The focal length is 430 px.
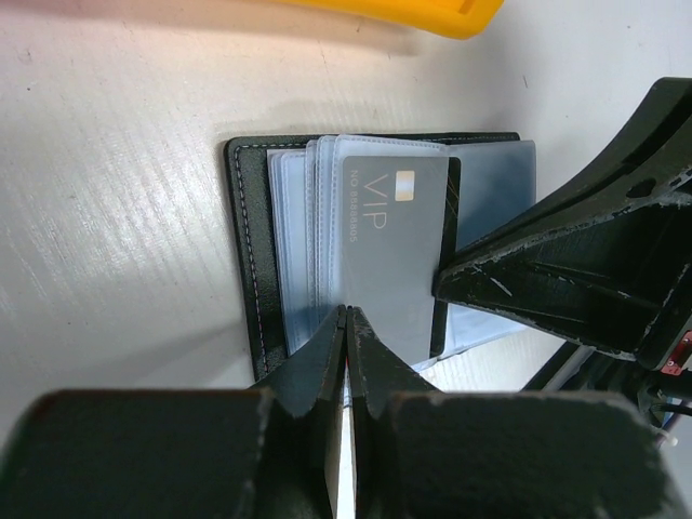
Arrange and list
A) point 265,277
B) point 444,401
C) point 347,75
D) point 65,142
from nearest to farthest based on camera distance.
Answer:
1. point 444,401
2. point 65,142
3. point 265,277
4. point 347,75

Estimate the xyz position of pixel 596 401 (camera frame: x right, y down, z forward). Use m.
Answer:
(0.020, 0.011, 0.033)

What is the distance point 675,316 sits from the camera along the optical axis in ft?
0.493

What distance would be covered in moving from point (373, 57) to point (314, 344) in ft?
0.391

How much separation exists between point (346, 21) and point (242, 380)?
135 mm

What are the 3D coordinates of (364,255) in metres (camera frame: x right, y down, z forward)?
(0.006, -0.004, 0.153)

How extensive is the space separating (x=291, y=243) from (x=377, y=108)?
0.070 meters

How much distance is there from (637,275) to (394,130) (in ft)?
0.361

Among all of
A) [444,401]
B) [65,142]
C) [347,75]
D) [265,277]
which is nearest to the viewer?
[444,401]

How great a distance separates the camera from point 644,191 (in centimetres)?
14.1

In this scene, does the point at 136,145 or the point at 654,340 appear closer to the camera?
the point at 136,145

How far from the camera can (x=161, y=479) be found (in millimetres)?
30

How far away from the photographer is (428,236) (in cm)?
17.1

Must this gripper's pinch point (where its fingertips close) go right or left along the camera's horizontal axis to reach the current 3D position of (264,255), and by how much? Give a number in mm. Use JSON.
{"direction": "left", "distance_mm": 25}

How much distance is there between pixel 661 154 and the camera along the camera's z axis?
14.7 centimetres

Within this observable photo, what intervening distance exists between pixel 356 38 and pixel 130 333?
131mm

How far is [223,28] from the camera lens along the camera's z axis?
129 mm

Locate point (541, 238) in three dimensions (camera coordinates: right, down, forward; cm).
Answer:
(7.1, -1.0, 15.5)

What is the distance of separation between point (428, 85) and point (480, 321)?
11.0 cm

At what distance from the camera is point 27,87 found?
0.333ft

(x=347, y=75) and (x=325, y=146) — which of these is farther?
(x=347, y=75)

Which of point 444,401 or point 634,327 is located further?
point 634,327

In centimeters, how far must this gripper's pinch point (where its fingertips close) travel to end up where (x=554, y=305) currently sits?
8.6

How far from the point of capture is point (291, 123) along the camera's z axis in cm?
14.6

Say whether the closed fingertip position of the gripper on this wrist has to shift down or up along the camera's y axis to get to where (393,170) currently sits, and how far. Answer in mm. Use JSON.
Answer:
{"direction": "up", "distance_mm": 52}

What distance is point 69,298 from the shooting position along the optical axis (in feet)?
0.358

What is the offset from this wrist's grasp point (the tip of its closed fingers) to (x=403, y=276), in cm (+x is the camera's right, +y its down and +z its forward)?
(2.3, -1.3, 1.7)
